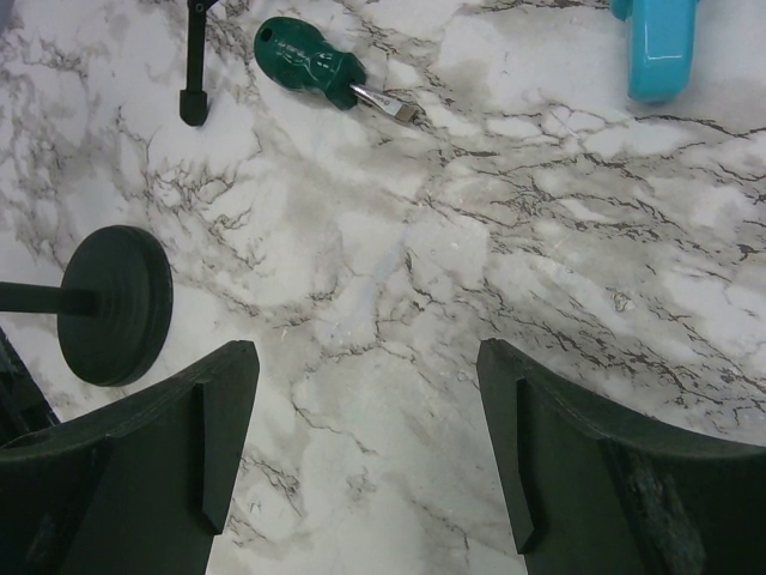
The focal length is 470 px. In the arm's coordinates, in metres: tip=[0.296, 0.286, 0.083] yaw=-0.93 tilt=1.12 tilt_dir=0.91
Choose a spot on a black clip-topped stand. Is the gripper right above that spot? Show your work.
Black clip-topped stand: pixel (113, 300)
Where the gripper would land: (445, 358)
Gap right in the picture: about -0.217 m
Gap up in the picture: about 0.041 m
Picture right, in the arm's axes = (cos(yaw), sin(yaw)) = (cos(-0.93), sin(-0.93)) = (0.598, -0.802)
Picture up, in the arm's axes = (-sin(yaw), cos(yaw)) = (0.802, 0.598)
Move = gap right * picture right + gap up * picture up = -0.217 * (0.598, -0.802) + 0.041 * (0.802, 0.598) = (-0.097, 0.199) m
Goal = tip + move = (0.296, 0.286) + (-0.097, 0.199) = (0.199, 0.485) m
Distance to move = sqrt((-0.097)^2 + 0.199^2) = 0.221 m
Lined up (within 0.02 m)? 0.221 >= 0.02, so no
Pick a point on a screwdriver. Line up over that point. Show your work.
Screwdriver: pixel (293, 54)
Where the gripper would land: (445, 358)
Gap right in the picture: about -0.060 m
Gap up in the picture: about 0.148 m
Picture right, in the arm's axes = (cos(yaw), sin(yaw)) = (cos(-0.93), sin(-0.93)) = (0.598, -0.802)
Picture up, in the arm's axes = (-sin(yaw), cos(yaw)) = (0.802, 0.598)
Move = gap right * picture right + gap up * picture up = -0.060 * (0.598, -0.802) + 0.148 * (0.802, 0.598) = (0.083, 0.137) m
Goal = tip + move = (0.296, 0.286) + (0.083, 0.137) = (0.379, 0.423) m
Distance to move = sqrt(0.083^2 + 0.137^2) = 0.160 m
Lined up already (within 0.02 m)? 0.160 >= 0.02, so no
